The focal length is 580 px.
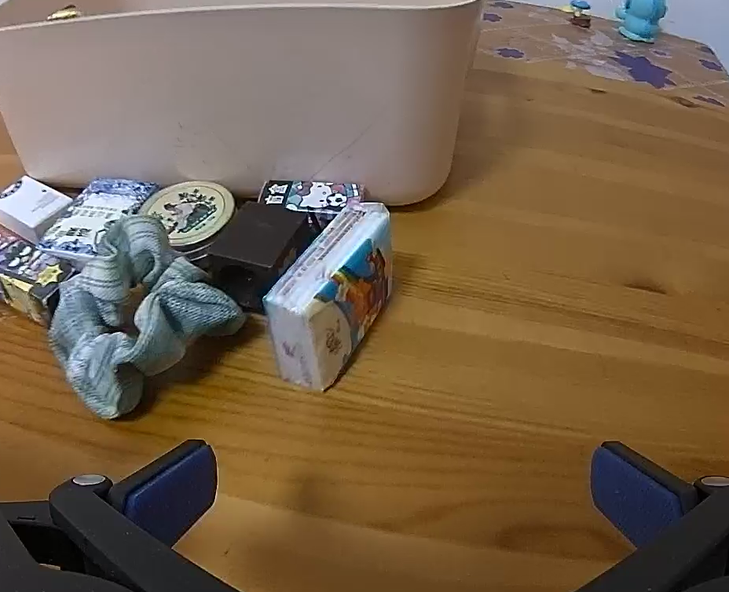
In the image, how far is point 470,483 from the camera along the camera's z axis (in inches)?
8.07

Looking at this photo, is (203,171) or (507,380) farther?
(203,171)

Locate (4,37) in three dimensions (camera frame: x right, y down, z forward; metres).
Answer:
(-0.190, -0.135, 0.244)

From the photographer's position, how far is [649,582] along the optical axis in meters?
0.060

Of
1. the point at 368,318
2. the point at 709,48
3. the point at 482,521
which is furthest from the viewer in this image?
the point at 709,48

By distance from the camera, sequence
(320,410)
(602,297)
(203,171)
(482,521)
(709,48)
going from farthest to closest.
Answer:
(709,48) > (203,171) > (602,297) > (320,410) > (482,521)

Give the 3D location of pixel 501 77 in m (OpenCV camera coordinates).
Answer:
(0.109, -0.179, 0.447)

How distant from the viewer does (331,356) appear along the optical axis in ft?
0.742

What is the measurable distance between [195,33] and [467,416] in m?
0.200

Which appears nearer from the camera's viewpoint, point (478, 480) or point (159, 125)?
point (478, 480)

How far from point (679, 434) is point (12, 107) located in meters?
0.380

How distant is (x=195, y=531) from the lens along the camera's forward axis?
0.627 feet

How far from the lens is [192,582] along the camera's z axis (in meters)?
0.064

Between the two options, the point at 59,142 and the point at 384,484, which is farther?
the point at 59,142

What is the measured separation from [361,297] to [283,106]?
0.099m

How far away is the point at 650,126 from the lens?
15.82 inches

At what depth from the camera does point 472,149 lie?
1.195ft

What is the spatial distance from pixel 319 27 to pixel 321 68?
2.0 centimetres

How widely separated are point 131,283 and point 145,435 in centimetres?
6.3

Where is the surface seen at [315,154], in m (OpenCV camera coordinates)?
(-0.025, -0.069, 0.283)

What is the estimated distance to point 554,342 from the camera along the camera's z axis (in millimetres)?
252

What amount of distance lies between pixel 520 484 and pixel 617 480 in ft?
0.304

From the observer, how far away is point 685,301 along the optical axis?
270 millimetres
